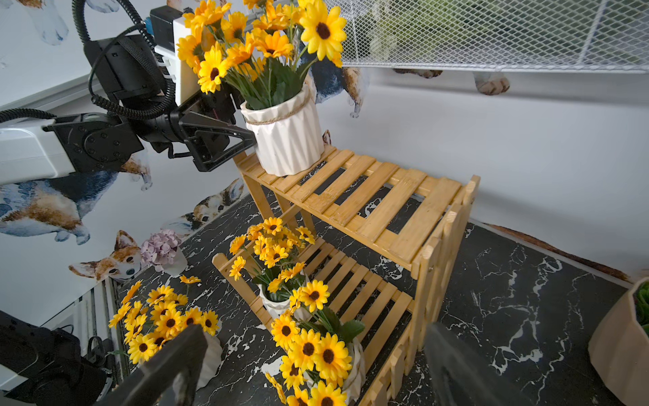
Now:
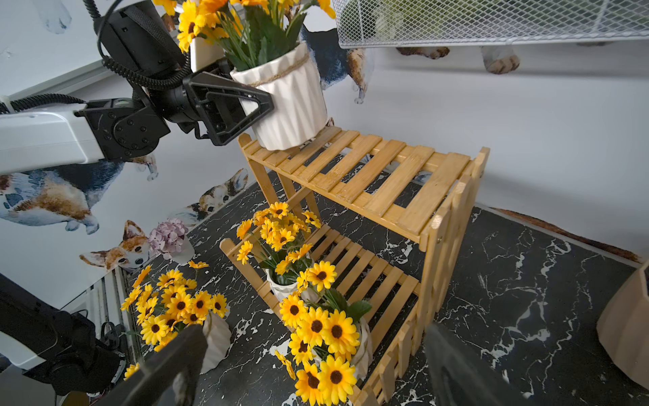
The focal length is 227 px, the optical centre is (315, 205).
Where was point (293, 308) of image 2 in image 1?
[285, 328]
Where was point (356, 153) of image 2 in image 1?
[349, 174]
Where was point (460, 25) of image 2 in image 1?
[452, 51]
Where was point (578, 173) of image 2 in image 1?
[568, 193]
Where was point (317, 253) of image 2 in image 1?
[311, 267]
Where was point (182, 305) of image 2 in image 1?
[171, 322]
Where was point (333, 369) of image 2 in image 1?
[324, 396]
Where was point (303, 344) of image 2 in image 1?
[294, 368]
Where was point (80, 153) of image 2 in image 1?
moved
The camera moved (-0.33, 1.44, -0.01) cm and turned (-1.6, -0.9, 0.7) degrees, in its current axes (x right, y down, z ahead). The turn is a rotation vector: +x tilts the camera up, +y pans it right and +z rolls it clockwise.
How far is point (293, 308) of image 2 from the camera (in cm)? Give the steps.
In image 1: (285, 328)
Lens distortion: small, but non-square pixels can throw off triangulation
Depth by eye ≈ 28.2 cm
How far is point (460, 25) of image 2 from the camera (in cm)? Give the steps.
In image 1: (452, 51)
Lens distortion: small, but non-square pixels can throw off triangulation
Depth by eye ≈ 28.1 cm
